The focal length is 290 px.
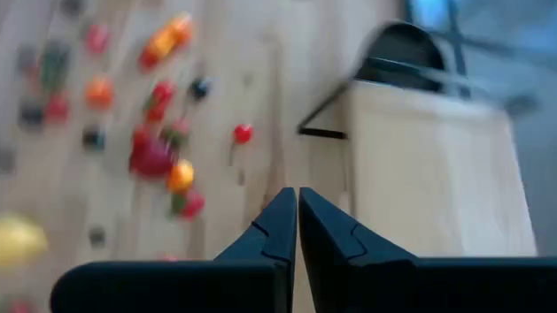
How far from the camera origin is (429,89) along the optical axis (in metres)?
0.38

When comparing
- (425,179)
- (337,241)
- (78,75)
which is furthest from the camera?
(78,75)

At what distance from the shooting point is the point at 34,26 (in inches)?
13.90

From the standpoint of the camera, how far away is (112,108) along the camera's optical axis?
35.3cm

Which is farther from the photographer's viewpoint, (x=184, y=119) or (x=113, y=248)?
(x=184, y=119)

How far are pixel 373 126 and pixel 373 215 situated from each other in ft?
0.27

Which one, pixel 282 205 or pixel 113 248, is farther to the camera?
pixel 113 248

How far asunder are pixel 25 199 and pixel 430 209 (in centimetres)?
41.4

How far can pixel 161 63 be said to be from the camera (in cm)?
38.5

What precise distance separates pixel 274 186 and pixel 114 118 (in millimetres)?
216

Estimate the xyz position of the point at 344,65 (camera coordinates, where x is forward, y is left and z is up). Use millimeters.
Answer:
(466, -105, 146)

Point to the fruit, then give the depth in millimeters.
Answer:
(153, 156), 318 millimeters

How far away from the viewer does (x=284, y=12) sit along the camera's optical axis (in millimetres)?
462

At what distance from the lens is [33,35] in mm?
350

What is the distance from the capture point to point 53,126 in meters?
0.33

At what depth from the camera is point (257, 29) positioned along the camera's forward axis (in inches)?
17.29

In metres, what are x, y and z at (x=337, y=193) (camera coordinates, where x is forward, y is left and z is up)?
(0.405, -0.082, -0.051)

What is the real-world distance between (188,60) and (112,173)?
0.18 metres
